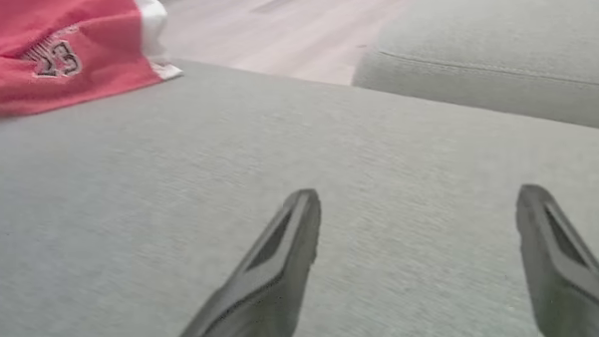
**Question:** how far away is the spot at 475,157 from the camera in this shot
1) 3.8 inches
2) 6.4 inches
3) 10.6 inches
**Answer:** 3

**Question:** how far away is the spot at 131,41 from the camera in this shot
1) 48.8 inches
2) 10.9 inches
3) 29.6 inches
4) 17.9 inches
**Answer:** 4

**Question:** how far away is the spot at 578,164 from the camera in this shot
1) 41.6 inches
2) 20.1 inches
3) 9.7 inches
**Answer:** 3

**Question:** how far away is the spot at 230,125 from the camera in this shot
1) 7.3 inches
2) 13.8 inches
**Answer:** 2

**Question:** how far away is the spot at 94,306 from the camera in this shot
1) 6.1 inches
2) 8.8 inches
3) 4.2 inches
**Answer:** 2

